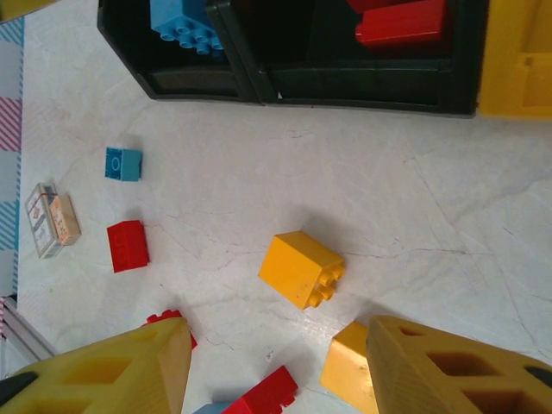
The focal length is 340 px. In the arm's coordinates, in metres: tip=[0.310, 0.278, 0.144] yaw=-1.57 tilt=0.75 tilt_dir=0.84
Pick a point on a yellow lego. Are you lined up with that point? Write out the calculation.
Yellow lego: pixel (302, 270)
Spot straight below the gripper: (402, 268)
Error right in the picture ≈ -0.050 m
Error up in the picture ≈ -0.001 m
Picture right, in the arm's axes = (cos(yaw), sin(yaw)) = (cos(-1.57), sin(-1.57)) = (0.001, -1.000)
Picture up, in the arm's axes = (-sin(yaw), cos(yaw)) = (1.000, 0.001)
Move = error right × picture right + error up × picture up = -0.050 × (0.001, -1.000) + (-0.001) × (1.000, 0.001) = (-0.001, 0.050) m
New position = tip + move = (0.310, 0.278) + (-0.001, 0.050) = (0.309, 0.328) m
Length of the move = √((-0.001)² + 0.050²) = 0.050 m
Lined up (within 0.02 m)? 0.050 ≥ 0.02, so no
